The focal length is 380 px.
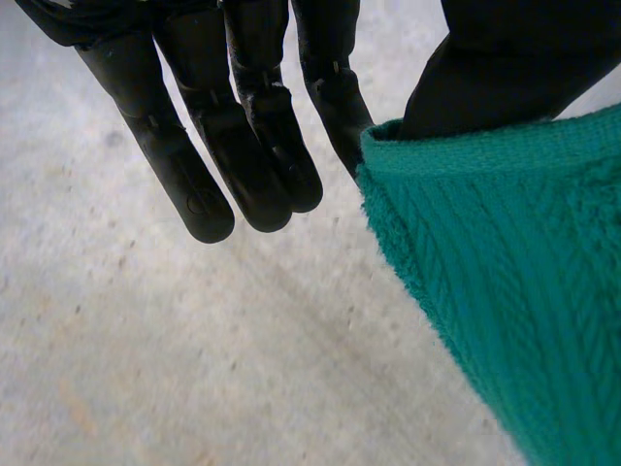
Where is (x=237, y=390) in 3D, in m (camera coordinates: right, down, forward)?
(-0.117, 0.243, 0.597)

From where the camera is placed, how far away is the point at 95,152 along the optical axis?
805 mm

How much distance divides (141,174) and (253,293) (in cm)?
35.9

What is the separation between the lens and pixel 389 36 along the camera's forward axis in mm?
1058

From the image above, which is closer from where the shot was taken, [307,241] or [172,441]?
[172,441]

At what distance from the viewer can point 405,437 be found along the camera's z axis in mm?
578

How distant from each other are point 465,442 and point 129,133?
0.875 meters

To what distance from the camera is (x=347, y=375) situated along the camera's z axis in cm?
61.7

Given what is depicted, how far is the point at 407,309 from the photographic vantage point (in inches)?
26.61

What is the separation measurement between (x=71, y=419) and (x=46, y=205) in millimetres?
410

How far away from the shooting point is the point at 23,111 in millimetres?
853

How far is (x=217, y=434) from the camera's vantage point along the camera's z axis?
56.6 centimetres

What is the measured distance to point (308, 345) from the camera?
63.7cm

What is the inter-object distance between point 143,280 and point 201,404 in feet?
0.791

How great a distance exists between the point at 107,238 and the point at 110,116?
31.8cm

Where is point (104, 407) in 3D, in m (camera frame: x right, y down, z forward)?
(-0.316, 0.261, 0.576)

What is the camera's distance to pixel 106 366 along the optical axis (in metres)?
0.603

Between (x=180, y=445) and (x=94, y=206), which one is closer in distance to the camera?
(x=180, y=445)

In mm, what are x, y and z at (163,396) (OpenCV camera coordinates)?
(-229, 249, 587)

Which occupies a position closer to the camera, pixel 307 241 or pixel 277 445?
pixel 277 445

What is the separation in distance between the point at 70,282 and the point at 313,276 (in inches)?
16.95
